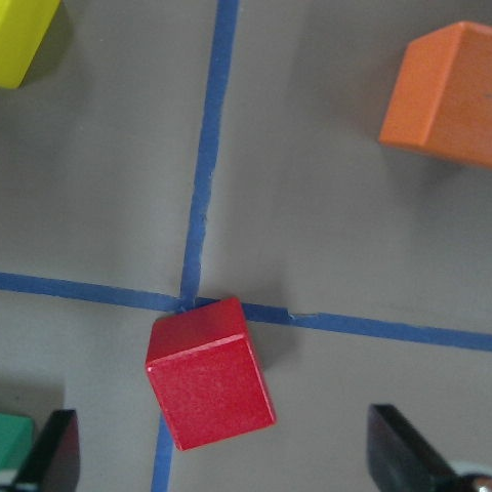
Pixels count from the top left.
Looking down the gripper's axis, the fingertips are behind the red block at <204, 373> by 2.1 inches.
